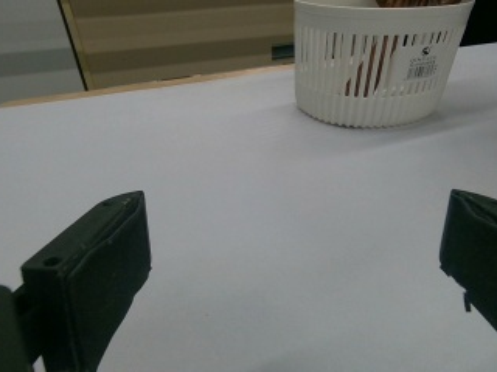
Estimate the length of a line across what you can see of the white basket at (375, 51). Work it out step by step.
True size ≈ 13.9 cm
Opposite edges: (295, 63), (452, 63)
Size in pixels = 452 - 295 = 157 px
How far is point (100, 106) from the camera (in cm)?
37.3
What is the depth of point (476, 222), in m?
0.079
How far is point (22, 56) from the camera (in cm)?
114.7
